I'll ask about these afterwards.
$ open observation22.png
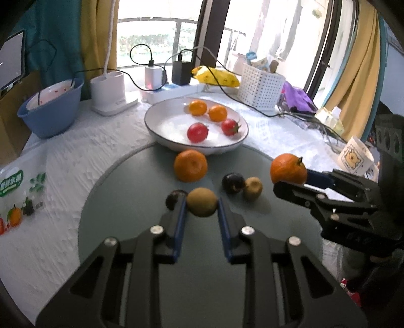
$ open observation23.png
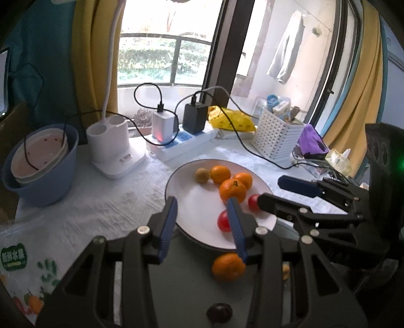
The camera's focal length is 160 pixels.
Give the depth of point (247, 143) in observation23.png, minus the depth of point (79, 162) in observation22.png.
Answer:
23.9 cm
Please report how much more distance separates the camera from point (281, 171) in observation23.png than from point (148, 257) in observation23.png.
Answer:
28.6 cm
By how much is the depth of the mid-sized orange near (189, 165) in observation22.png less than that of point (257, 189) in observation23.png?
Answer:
9.2 cm
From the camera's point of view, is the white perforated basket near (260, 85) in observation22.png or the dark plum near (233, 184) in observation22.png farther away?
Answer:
the white perforated basket
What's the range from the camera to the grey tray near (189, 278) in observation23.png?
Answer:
14.8 cm
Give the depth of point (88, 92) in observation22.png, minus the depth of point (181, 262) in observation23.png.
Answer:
14.2 cm
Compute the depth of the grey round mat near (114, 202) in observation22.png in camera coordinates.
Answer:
15.3 cm
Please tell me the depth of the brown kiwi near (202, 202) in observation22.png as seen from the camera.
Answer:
11.1 cm
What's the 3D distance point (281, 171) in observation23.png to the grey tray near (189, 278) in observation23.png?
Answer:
31.7 cm
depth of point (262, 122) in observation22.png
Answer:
34.2 cm
